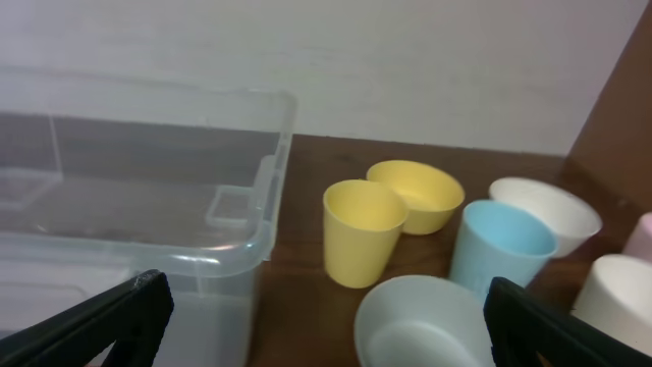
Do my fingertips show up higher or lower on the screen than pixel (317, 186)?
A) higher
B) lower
B
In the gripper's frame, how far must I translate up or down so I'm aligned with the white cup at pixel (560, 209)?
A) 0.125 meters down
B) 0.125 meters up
A
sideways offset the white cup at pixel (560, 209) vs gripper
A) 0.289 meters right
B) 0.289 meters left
A
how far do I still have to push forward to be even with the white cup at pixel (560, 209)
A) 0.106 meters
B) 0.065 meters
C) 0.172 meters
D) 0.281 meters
D
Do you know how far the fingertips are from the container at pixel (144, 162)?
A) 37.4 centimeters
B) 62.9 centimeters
A
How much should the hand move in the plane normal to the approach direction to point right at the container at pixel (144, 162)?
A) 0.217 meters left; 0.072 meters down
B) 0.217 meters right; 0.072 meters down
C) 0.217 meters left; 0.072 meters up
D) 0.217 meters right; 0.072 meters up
A
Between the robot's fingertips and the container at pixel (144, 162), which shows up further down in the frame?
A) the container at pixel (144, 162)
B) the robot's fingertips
B
